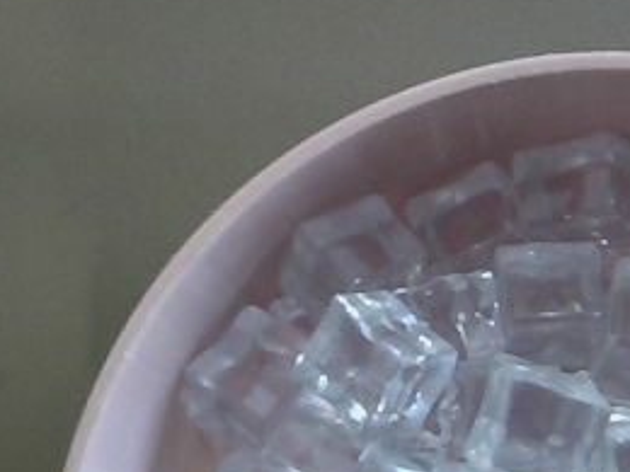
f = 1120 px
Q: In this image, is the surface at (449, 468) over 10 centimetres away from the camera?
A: yes
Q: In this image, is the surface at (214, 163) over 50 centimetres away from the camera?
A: no
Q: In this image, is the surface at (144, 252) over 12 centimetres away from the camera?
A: yes
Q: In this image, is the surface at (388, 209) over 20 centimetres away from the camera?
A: yes
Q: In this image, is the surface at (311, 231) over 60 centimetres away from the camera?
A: no
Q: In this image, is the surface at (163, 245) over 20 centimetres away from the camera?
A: yes
